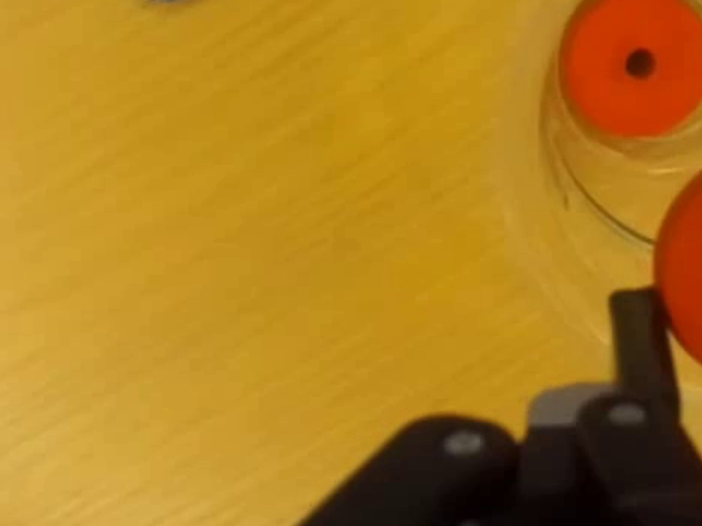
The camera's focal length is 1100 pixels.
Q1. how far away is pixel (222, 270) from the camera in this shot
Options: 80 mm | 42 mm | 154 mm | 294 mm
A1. 294 mm

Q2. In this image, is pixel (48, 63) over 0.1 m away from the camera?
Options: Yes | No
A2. Yes

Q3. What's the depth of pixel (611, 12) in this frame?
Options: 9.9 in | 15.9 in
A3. 9.9 in

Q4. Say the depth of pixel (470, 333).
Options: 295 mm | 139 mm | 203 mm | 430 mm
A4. 295 mm

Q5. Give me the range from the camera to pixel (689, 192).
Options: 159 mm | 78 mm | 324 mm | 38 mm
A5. 159 mm

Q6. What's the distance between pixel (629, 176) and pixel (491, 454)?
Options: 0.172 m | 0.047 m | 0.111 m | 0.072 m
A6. 0.172 m

